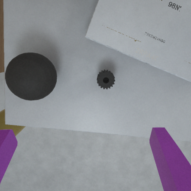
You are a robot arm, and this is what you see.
Q1. With respect to the gripper, is the box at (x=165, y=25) located on the left or on the right? Tell me briefly.
A1. Right!

Q2. Is the ball left or right of the gripper, and by how much? Give it in cm. Tell me briefly.
A2. Probably 6cm left.

Q3. In the approach direction, what's the distance between the fingertips and the gear? Give it in cm. Tell me briefly.
A3. I'd say 12cm.

Q4. Whether the gear is to the gripper's right.
A4. yes

